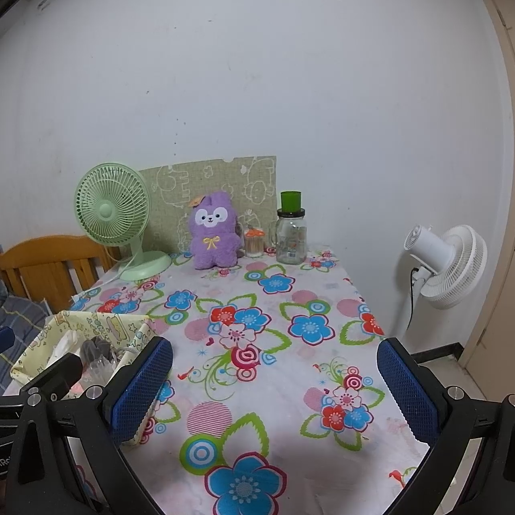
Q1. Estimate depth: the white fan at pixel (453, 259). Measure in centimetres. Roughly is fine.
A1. Maybe 60 cm.

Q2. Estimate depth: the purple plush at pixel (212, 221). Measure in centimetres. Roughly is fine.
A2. Maybe 64 cm.

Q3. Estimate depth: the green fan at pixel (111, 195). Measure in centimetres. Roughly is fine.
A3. Maybe 47 cm.

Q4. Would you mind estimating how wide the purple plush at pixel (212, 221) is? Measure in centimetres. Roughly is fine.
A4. 13 cm, roughly.

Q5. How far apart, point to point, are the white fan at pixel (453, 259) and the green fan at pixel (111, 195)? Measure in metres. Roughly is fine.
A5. About 0.94 m, straight-line.

